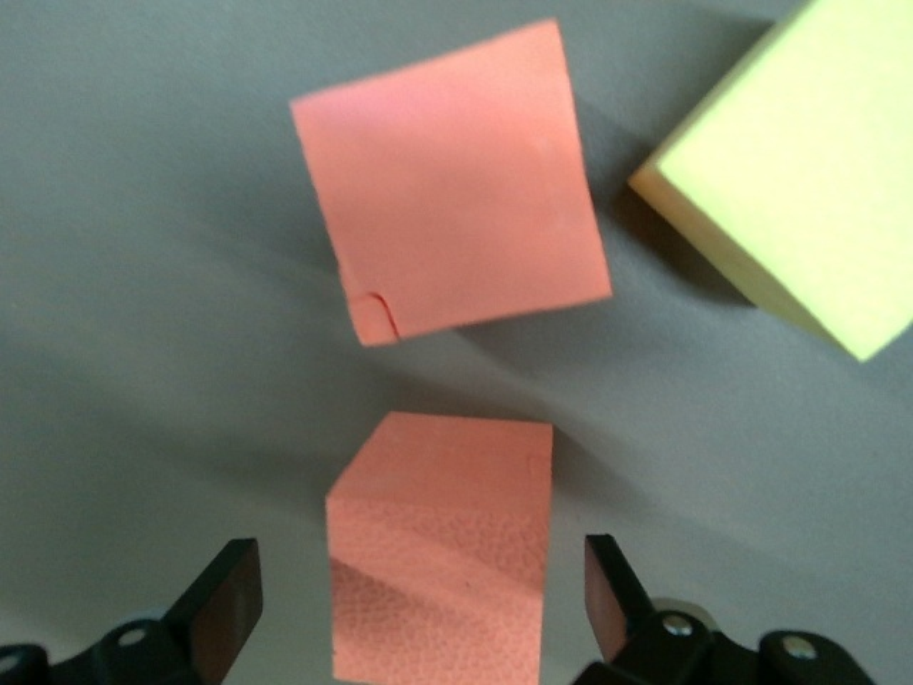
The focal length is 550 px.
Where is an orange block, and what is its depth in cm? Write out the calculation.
Pixel: (438, 507)
Endpoints: (330, 547), (545, 553)
Span in the image = √((545 - 330)² + (553 - 547)²) = 215 px
Physical span ≈ 5.4 cm
Distance = focal length · physical span / span in the image = 550 · 5.4 / 215 = 13.8 cm
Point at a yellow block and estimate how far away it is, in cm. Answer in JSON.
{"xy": [785, 177], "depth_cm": 10.7}
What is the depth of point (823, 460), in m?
0.177
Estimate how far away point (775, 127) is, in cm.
10.5
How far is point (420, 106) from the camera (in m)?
0.120
